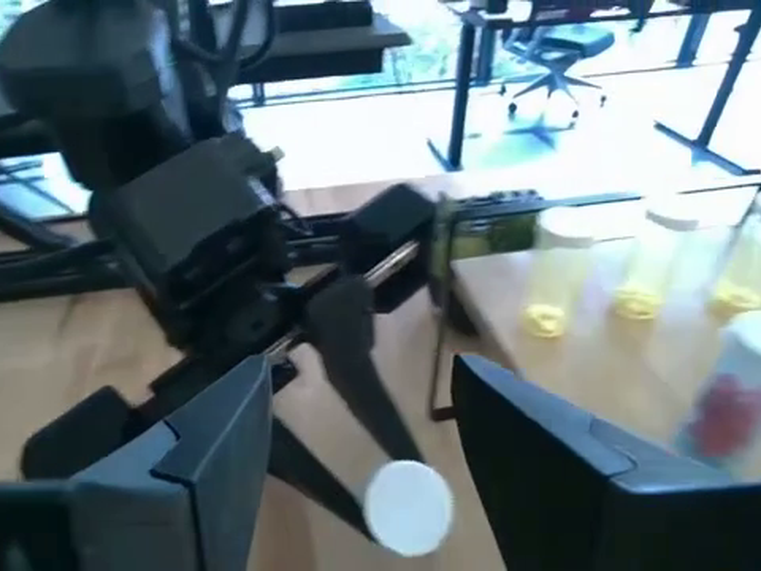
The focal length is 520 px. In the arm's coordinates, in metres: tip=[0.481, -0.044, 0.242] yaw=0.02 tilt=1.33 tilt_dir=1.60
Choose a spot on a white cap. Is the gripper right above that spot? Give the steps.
White cap: pixel (408, 500)
Spot straight below the gripper: below the image
Gap right in the image ~ 0.013 m
Gap up in the image ~ 0.011 m
Image right, in the arm's axes = (cos(yaw), sin(yaw)) = (cos(0.02), sin(0.02)) = (1.000, 0.020)
Image up, in the arm's axes = (-sin(yaw), cos(yaw)) = (-0.020, 1.000)
Move = gap right * image right + gap up * image up = 0.013 * (1.000, 0.020) + 0.011 * (-0.020, 1.000) = (0.013, 0.011) m
Target = tip + move = (0.481, -0.044) + (0.013, 0.011) = (0.494, -0.033) m
Distance to move = sqrt(0.013**2 + 0.011**2) = 0.017 m
Lined up (within 0.02 m)? 0.017 < 0.02, so yes
